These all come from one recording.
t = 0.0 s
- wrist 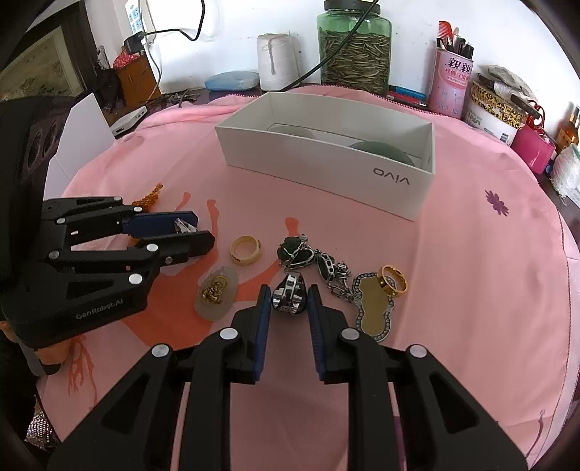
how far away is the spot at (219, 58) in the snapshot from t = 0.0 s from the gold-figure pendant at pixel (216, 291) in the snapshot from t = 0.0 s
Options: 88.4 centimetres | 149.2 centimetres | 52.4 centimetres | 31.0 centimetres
52.4 centimetres
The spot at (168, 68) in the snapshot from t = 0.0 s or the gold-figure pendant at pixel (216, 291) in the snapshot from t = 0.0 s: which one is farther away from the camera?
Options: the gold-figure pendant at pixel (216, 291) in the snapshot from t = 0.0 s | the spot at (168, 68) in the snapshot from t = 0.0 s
the spot at (168, 68) in the snapshot from t = 0.0 s
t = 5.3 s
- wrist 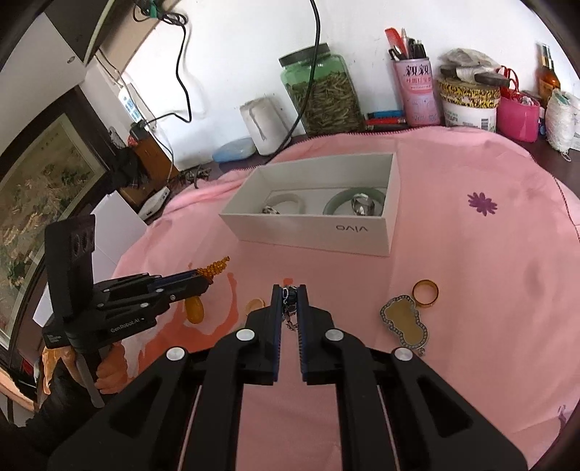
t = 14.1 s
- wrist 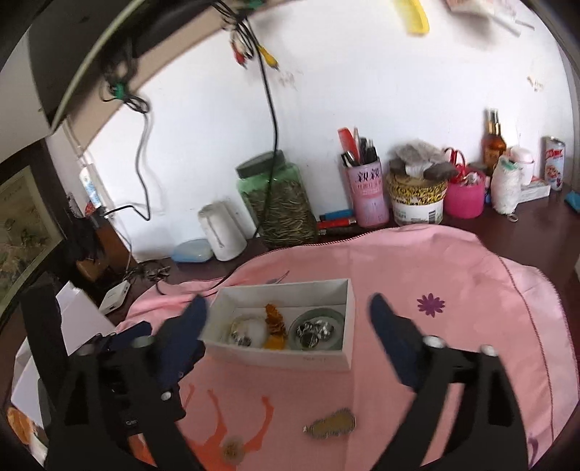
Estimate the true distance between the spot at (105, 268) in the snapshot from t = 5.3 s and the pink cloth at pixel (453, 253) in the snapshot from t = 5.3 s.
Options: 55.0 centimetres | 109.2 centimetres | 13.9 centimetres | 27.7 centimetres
55.0 centimetres
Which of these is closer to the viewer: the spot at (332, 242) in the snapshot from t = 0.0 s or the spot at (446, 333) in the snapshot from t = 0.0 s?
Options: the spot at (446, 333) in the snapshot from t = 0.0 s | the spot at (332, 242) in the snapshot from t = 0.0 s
the spot at (446, 333) in the snapshot from t = 0.0 s
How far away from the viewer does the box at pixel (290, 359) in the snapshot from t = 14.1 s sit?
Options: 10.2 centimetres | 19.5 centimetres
19.5 centimetres
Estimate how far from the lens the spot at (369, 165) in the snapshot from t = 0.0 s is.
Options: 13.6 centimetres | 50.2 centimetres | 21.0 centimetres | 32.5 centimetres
13.6 centimetres
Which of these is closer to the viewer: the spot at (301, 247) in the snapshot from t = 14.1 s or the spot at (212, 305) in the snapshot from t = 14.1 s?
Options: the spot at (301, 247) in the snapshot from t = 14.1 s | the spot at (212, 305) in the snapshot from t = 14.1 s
the spot at (212, 305) in the snapshot from t = 14.1 s
